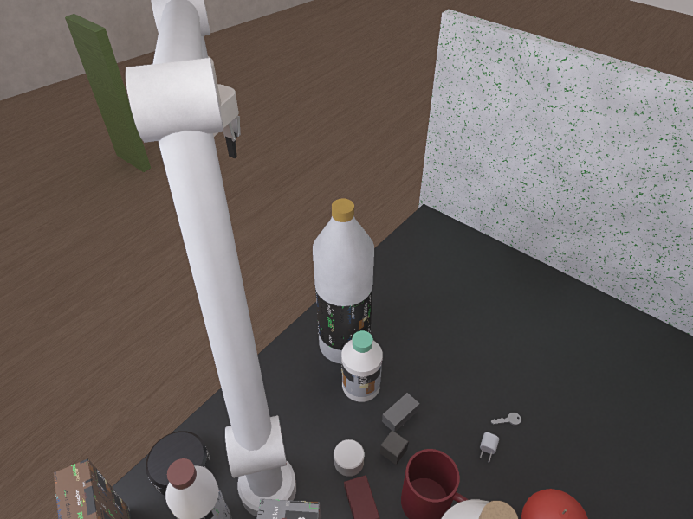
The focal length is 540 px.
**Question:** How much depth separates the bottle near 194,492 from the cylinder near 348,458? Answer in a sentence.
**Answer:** Subtracting the depth of the bottle near 194,492 from that of the cylinder near 348,458 gives 15.1 cm.

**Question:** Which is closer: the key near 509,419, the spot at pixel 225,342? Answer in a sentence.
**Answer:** Between the spot at pixel 225,342 and the key near 509,419, the nearer to the camera turns out to be the spot at pixel 225,342.

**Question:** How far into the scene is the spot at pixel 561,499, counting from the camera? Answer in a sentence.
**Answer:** The distance between the camera and the spot at pixel 561,499 comes out to 68.6 cm.

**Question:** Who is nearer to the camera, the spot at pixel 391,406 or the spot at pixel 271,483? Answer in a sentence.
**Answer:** From the camera's viewpoint, the closer of the spot at pixel 391,406 and the spot at pixel 271,483 is the spot at pixel 271,483.

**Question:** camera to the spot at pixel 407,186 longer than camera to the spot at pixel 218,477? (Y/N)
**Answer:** Y.

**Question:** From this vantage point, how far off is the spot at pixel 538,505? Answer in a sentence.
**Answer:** The picture puts the spot at pixel 538,505 at a depth of 68.7 cm.

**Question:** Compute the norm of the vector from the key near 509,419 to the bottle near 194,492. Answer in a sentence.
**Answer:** The bottle near 194,492 lies at a distance from the key near 509,419 of about 47.8 cm.

